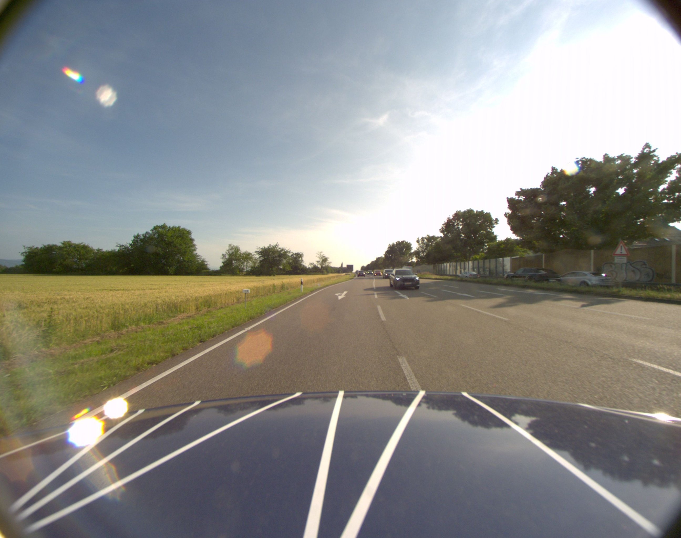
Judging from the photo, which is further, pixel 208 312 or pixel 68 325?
pixel 208 312

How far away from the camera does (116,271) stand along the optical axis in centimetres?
7258

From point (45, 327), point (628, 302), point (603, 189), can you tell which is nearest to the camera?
point (45, 327)

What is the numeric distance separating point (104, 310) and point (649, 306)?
1939 centimetres

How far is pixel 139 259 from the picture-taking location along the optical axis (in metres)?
65.6

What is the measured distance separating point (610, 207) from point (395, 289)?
22764mm

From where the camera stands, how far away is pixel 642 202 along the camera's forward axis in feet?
70.6

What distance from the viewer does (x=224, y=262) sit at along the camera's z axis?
7614cm

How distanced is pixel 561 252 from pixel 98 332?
3820cm

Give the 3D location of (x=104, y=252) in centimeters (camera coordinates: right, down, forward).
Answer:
(-7391, -597, 7441)

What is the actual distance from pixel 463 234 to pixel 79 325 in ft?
220

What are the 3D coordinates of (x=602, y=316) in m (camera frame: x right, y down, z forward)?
(8.55, 1.47, 7.85)

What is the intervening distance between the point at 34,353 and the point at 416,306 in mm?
11050

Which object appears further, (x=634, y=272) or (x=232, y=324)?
(x=634, y=272)

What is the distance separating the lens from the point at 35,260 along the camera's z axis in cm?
7698

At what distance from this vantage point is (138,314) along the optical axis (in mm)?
6984

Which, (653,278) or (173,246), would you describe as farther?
(173,246)

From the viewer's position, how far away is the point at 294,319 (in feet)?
27.2

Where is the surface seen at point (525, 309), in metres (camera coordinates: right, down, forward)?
(7.13, 1.47, 9.28)

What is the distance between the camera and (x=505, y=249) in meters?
44.6

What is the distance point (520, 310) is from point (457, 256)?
67.2 meters

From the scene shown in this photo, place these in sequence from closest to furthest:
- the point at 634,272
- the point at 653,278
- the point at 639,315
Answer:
the point at 639,315
the point at 653,278
the point at 634,272

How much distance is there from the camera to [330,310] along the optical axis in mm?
9888
